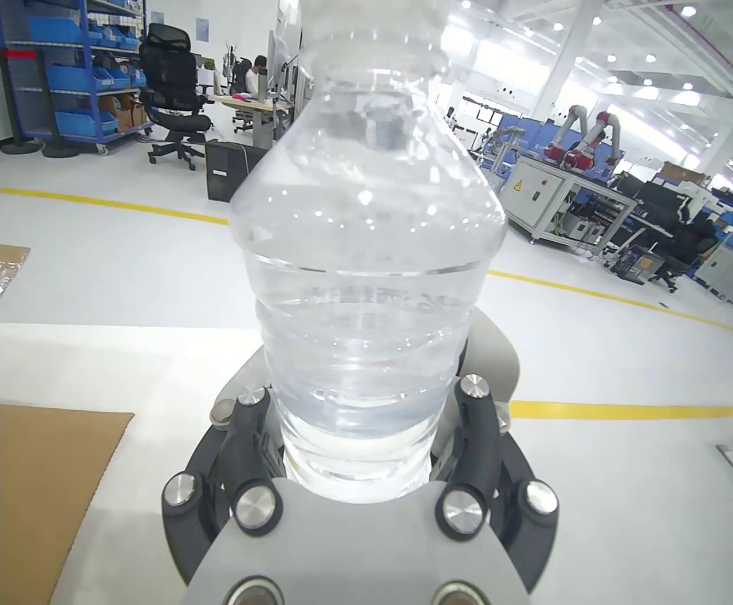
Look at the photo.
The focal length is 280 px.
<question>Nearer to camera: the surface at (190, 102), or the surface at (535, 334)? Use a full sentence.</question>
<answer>Between the surface at (190, 102) and the surface at (535, 334), the lens is nearest to the surface at (535, 334).</answer>
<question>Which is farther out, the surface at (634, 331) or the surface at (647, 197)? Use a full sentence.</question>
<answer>In this photo, of the surface at (634, 331) and the surface at (647, 197), the more distant one is the surface at (647, 197).</answer>
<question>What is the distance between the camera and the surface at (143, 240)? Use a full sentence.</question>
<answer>The scene depth at the surface at (143, 240) is 1.64m.</answer>
